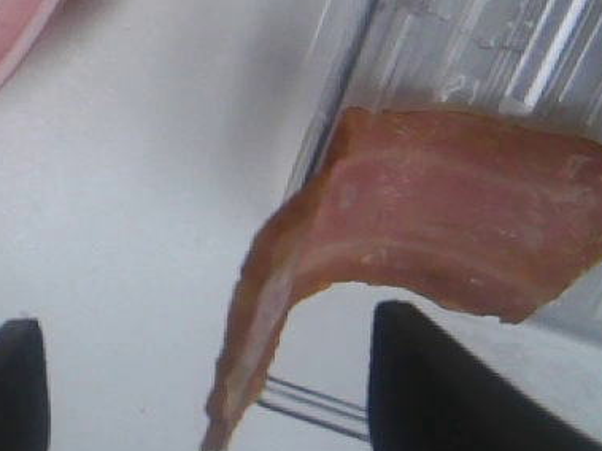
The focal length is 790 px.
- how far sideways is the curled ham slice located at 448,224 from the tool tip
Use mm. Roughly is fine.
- 58 millimetres right.
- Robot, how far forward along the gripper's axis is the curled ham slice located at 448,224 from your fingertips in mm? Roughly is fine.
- 59 millimetres.
